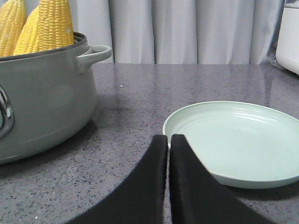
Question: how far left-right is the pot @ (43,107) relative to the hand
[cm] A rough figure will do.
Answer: Close to 14 cm left.

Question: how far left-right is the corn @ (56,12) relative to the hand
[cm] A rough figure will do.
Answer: Close to 16 cm left.

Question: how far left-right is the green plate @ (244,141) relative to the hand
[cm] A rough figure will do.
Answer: Close to 10 cm right.

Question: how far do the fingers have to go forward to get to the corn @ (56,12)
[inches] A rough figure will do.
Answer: That'd be 11 in.

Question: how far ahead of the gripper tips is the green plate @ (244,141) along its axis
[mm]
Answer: Something like 212 mm.

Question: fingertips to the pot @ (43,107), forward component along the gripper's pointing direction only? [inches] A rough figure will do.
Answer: 7 in in the pointing direction.

